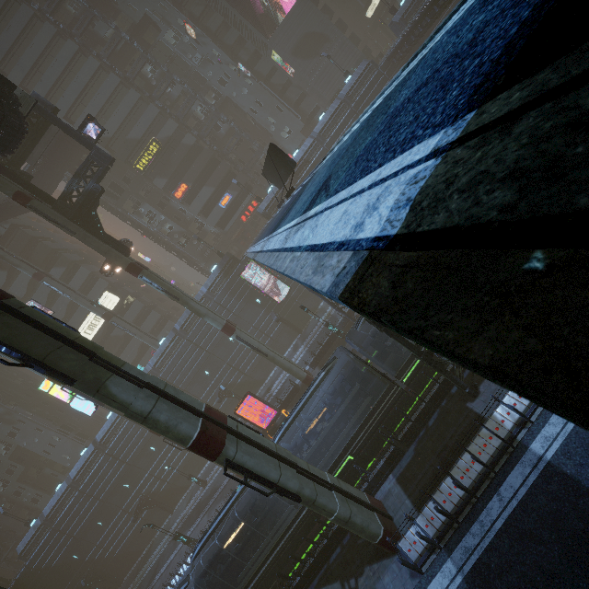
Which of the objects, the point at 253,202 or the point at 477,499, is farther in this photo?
the point at 253,202

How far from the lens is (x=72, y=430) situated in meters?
52.5

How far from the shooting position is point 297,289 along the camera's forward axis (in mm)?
39281

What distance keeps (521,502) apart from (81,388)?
50.3 feet

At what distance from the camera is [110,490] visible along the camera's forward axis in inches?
1516

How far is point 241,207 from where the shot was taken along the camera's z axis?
45750mm

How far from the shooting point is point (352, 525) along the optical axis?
12023mm

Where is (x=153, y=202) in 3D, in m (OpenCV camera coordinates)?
(-22.16, -14.36, 46.19)

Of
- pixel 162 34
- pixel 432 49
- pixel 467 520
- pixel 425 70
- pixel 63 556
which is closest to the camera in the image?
pixel 425 70

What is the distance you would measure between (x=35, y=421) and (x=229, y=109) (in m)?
62.1

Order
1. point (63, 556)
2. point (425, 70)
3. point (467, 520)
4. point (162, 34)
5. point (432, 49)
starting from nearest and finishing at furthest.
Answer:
1. point (425, 70)
2. point (432, 49)
3. point (467, 520)
4. point (63, 556)
5. point (162, 34)

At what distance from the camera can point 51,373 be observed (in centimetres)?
904

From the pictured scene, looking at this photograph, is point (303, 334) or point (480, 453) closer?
point (480, 453)

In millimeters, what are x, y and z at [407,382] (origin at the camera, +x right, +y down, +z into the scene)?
(6251, 4873, 16328)

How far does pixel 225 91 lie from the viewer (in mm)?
45844

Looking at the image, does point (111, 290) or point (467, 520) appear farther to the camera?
point (111, 290)

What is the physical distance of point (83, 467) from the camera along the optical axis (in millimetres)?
38125

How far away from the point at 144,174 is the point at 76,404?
32.3 m

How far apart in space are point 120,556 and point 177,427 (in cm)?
4723

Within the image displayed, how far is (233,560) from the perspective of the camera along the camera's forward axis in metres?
16.2

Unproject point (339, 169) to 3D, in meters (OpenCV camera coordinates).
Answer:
(0.72, -2.01, 4.75)

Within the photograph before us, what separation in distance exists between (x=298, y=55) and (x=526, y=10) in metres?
56.5

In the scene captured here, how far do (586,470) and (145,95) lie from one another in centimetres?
5629
